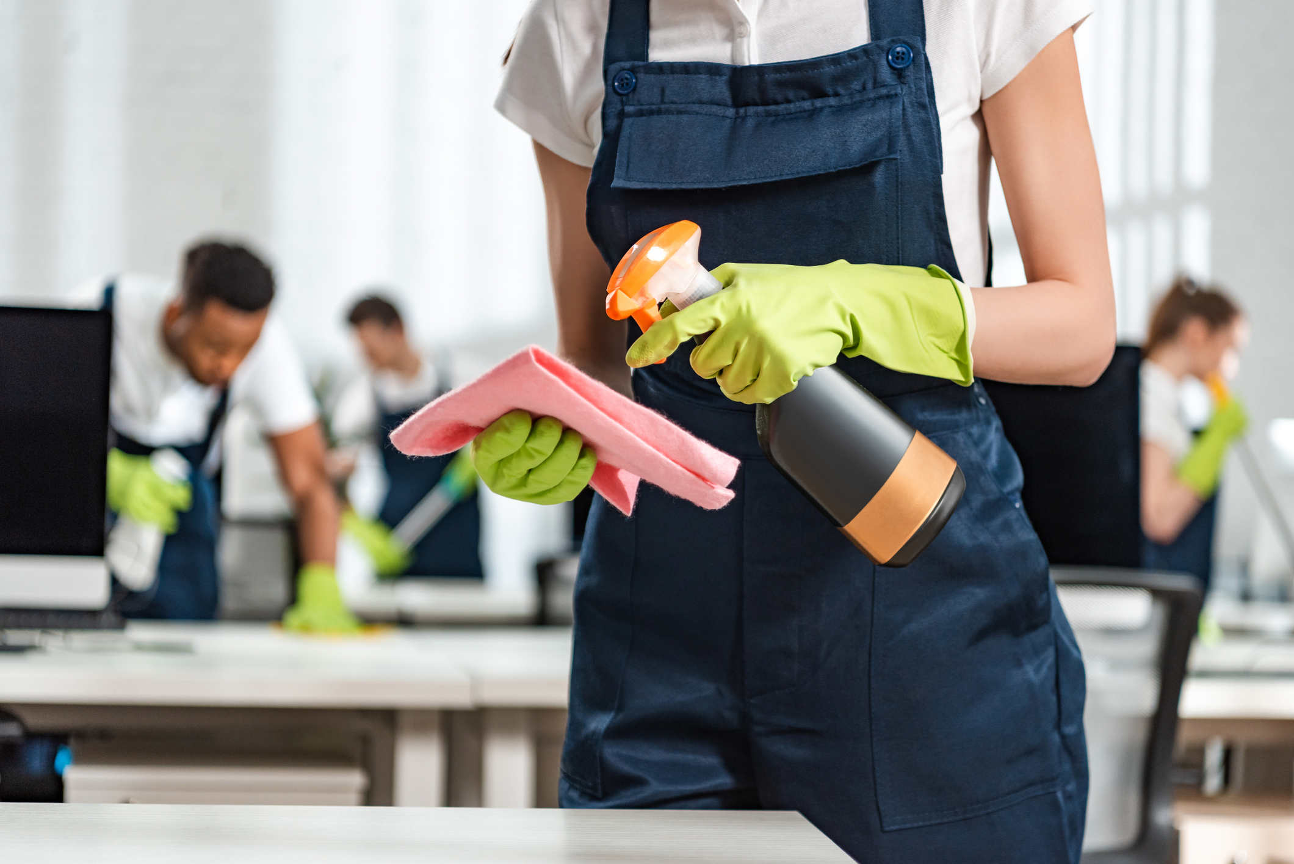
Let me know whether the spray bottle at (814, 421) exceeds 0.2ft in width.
Yes.
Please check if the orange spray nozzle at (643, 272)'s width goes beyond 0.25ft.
No.
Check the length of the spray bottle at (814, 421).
Roughly 0.9ft.
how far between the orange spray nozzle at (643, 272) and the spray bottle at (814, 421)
Roughly 0.5ft.
